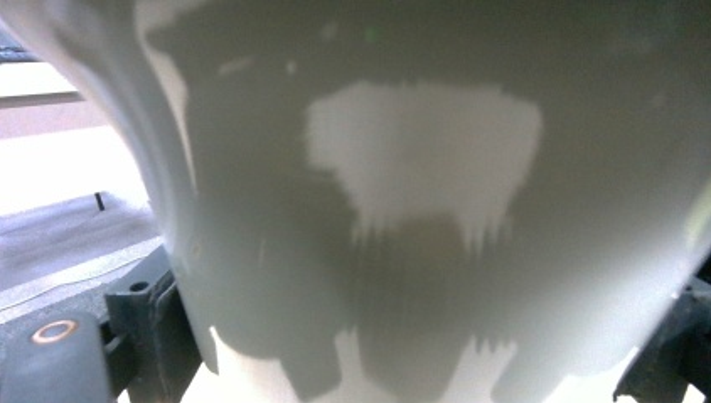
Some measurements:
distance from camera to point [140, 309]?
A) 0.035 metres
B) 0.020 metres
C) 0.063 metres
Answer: C
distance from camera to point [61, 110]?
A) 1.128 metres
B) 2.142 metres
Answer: A
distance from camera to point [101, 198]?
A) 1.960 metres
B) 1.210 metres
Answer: A
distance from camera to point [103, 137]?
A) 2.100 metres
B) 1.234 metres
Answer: B
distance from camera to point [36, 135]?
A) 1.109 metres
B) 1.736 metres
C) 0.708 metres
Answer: A
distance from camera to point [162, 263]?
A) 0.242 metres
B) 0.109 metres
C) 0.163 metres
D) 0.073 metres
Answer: D
